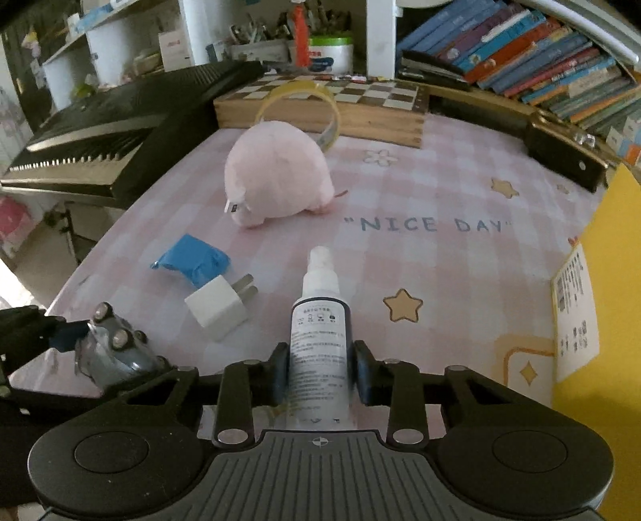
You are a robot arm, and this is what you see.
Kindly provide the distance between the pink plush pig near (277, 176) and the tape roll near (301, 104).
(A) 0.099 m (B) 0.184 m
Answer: B
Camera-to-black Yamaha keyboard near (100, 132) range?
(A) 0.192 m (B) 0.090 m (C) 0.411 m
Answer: C
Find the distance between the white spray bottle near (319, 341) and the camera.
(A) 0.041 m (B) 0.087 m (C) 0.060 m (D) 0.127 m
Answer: D
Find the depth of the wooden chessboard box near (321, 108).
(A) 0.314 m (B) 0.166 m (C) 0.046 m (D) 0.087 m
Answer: A
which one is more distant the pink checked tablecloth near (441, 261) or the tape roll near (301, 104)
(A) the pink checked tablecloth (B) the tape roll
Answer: B
